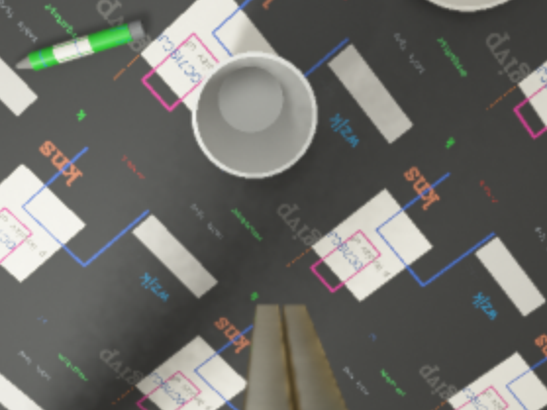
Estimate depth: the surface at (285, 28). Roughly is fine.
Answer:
49 centimeters.
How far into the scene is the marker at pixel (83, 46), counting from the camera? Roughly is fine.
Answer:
47 centimeters.
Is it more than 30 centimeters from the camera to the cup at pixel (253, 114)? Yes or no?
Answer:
Yes.
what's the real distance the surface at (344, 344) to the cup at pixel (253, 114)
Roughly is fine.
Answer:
25 centimeters.
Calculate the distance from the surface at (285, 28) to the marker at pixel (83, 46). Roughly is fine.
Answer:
17 centimeters.
